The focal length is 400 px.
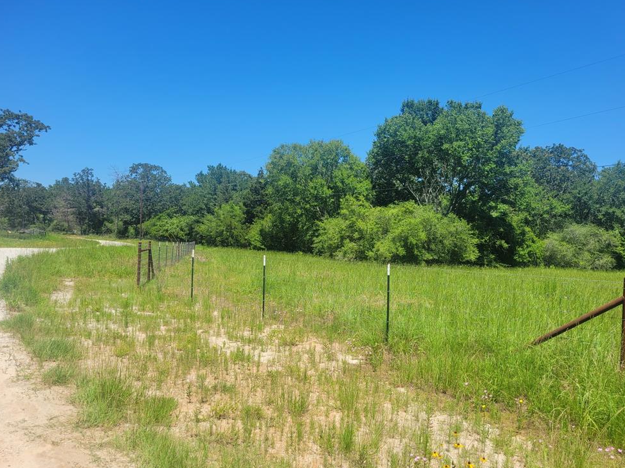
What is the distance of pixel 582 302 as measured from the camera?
9.51 metres

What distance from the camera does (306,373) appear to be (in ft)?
20.1

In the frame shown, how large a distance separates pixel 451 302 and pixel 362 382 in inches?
192

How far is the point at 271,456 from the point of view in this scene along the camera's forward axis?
12.9ft

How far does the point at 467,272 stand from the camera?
59.7ft

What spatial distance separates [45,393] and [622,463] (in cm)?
658

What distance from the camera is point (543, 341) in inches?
228

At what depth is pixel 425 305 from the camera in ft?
31.5

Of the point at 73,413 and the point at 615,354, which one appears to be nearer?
the point at 73,413

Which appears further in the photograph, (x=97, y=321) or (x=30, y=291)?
(x=30, y=291)

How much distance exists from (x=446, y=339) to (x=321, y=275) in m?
10.2

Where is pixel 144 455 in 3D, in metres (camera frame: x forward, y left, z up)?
(3.75, 1.58, -2.09)

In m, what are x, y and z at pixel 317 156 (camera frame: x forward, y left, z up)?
(44.33, -0.53, 8.49)

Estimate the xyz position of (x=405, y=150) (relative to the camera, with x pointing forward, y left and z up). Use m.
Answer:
(37.44, -8.64, 7.77)

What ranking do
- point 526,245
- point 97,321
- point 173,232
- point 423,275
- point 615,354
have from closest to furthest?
point 615,354, point 97,321, point 423,275, point 526,245, point 173,232

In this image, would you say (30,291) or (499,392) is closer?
(499,392)

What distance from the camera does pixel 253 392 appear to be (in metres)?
5.50

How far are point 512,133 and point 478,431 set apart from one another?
34738 millimetres

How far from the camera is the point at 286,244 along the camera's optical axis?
167 ft

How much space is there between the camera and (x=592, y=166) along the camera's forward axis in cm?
6000

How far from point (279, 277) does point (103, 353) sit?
9.67 metres

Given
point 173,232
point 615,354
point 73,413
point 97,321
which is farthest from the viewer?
point 173,232

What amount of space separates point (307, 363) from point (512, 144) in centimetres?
3322
